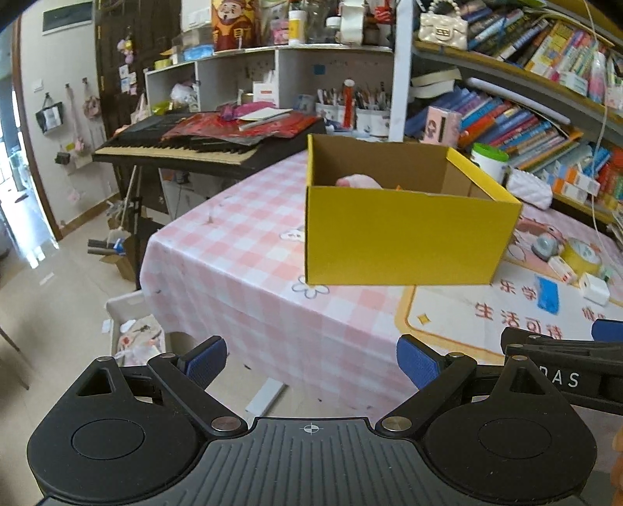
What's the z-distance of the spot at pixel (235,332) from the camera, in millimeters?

The z-distance from the camera to the spot at pixel (235,332) is 418 mm.

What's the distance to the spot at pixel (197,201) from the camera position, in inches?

From where the picture was taken, the spot at pixel (197,201) is about 51.7 in away.

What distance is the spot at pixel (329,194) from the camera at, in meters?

From the viewpoint of this photo, the spot at pixel (329,194) is 0.260 m away.

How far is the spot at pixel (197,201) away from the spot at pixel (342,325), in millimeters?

The direct distance between the spot at pixel (197,201) and the spot at pixel (342,325) works out to 1240 mm.

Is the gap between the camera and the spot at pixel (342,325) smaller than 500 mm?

yes

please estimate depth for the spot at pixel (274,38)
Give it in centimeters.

The range from the camera to the spot at pixel (274,38) is 75.9 cm.

